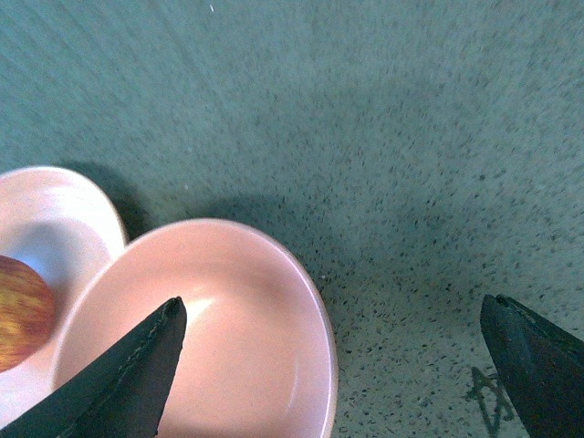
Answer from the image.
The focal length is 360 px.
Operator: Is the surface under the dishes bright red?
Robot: No, it's a dark grey-green.
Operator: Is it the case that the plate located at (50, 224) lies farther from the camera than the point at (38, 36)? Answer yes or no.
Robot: No.
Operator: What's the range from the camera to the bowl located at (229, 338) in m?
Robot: About 0.209 meters.
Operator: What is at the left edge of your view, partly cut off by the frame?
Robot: It's a shiny, rounded orange-brown object resting in a pale pink dish.
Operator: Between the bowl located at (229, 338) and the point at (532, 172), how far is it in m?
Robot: Close to 0.195 meters.
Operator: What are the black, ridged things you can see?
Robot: Your gripper's fingers.
